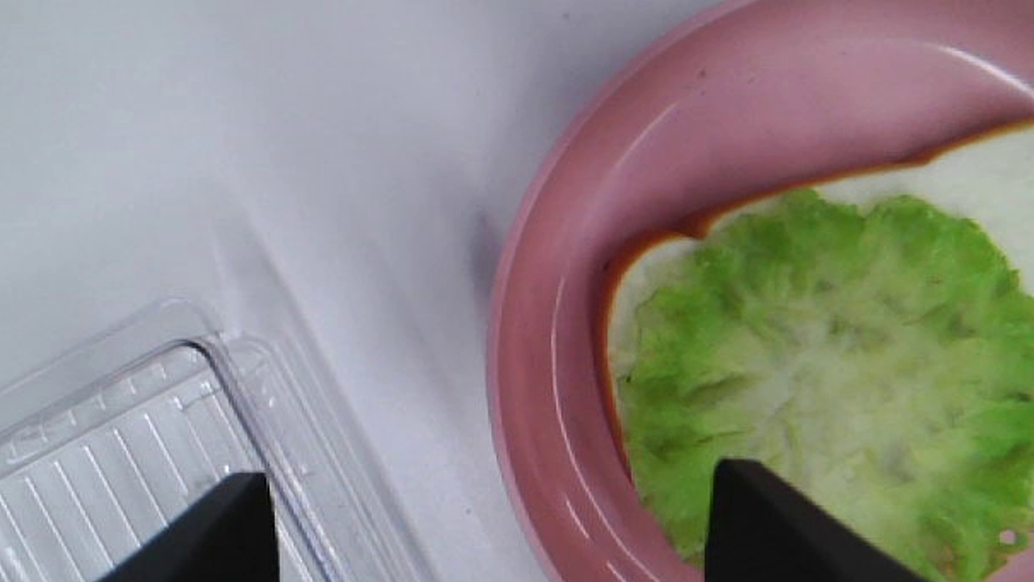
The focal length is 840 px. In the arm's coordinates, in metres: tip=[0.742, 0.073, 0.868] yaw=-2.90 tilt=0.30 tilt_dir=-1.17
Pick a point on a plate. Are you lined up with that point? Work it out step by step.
Plate: pixel (842, 69)
Going straight down, the gripper lands at: (497, 392)
Gap right in the picture ≈ 0.096 m
Gap up in the picture ≈ 0.092 m
Picture right, in the arm's axes = (cos(yaw), sin(yaw)) = (cos(-2.90), sin(-2.90)) = (-0.971, -0.239)
Picture up, in the arm's axes = (-sin(yaw), cos(yaw)) = (0.239, -0.971)
Move = gap right × picture right + gap up × picture up = 0.096 × (-0.971, -0.239) + 0.092 × (0.239, -0.971) = (-0.071, -0.112) m
Target = tip + move = (0.742, 0.073) + (-0.071, -0.112) = (0.671, -0.039) m
Length of the move = √((-0.071)² + (-0.112)²) = 0.133 m
Lined up (within 0.02 m)? 0.133 ≥ 0.02, so no
